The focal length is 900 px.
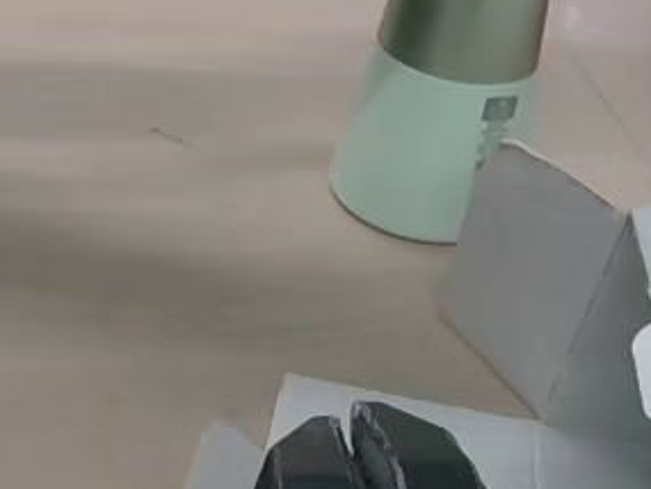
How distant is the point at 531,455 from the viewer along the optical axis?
0.815 feet

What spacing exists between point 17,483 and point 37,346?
2.08 inches

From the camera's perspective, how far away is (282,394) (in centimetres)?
25.2

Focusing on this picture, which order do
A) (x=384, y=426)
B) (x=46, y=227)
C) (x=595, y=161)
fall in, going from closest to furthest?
(x=384, y=426) → (x=46, y=227) → (x=595, y=161)

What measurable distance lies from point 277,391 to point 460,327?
7.1 centimetres

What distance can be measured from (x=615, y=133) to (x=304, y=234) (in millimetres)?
199

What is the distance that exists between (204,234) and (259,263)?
2.5cm

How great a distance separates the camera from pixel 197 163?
359 mm

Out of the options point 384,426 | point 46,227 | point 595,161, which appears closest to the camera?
point 384,426

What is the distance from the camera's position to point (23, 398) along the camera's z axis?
0.23 meters

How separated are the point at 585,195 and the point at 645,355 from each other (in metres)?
0.07

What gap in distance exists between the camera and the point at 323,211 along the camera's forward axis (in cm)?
34.4

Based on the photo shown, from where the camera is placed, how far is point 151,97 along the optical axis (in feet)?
1.31

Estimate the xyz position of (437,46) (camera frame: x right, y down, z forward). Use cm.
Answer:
(3.7, -6.5, 31.1)

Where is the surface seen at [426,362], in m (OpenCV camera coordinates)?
(0.031, 0.037, 0.277)

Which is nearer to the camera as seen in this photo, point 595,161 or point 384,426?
point 384,426

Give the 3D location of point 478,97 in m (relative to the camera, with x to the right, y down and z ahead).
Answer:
(0.052, -0.049, 0.318)

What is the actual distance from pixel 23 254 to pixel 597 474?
0.621ft

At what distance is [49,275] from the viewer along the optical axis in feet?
0.93

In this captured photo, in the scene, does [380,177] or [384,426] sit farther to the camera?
[380,177]

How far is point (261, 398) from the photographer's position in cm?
24.9

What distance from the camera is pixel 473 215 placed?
0.27m
